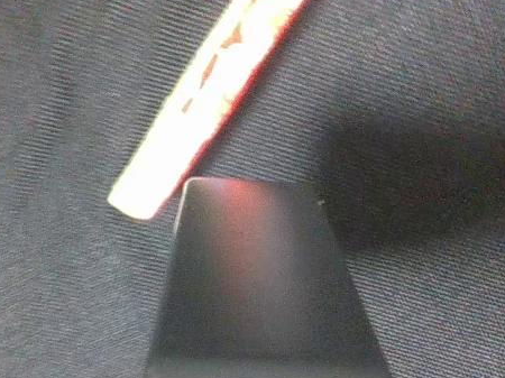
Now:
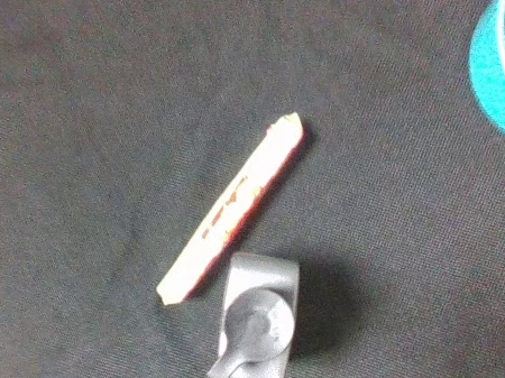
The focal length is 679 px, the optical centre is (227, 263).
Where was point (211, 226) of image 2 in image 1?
[197, 89]
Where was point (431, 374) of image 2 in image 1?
out of view
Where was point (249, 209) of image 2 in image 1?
[265, 52]
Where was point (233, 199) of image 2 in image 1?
[237, 38]
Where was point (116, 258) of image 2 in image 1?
[36, 133]
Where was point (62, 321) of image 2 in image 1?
out of view
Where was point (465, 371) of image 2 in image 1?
out of view
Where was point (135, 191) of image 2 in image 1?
[54, 9]
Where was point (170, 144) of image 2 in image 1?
out of view
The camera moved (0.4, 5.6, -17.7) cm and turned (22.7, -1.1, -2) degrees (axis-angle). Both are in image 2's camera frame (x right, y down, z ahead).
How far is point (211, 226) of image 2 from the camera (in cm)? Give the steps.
In image 1: (197, 89)
Lens distortion: small
Corrected for the turn = (197, 89) rotated by (-22.7, 1.1, 2) degrees = (212, 362)
Disparity in y = 362 - 226 = 136 px
Pixels from centre = 362 - 263 = 99 px
Depth = (focal length * move down - pixels from centre * move ahead) / disparity = (679 * 5.6 - 99 * (-17.7)) / 136 = (3802.4 - (-1752.3)) / 136 = 5554.7 / 136 = 40.8 cm
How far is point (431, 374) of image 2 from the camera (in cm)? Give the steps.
In image 1: out of view, so can't triangulate
Estimated depth ≈ 42.7 cm
